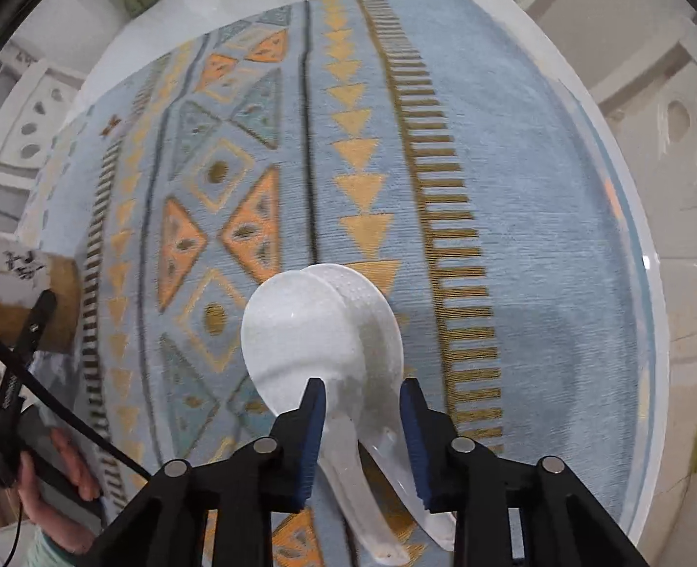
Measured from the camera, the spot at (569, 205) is 14.3 centimeters away.
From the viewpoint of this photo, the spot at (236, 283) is 16.5 centimeters away.
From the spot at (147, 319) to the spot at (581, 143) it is 32.2 centimeters.
